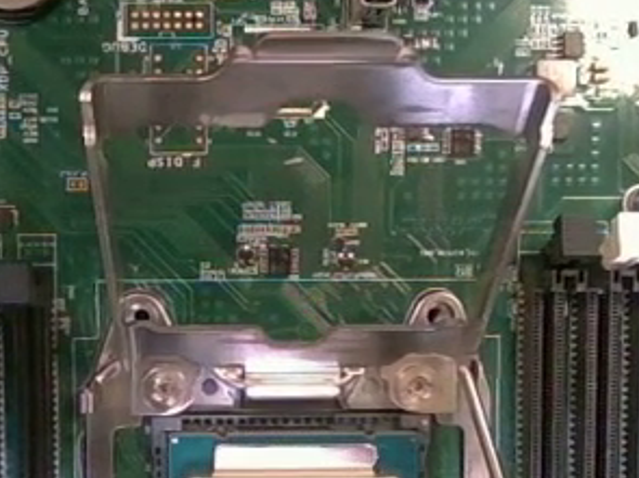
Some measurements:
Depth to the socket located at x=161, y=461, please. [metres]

0.154 m

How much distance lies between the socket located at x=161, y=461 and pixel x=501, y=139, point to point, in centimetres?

8.7 cm

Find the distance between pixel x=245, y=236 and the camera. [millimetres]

160 mm

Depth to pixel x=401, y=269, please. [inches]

6.4 in

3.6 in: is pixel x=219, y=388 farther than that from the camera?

yes

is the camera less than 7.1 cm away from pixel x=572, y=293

no

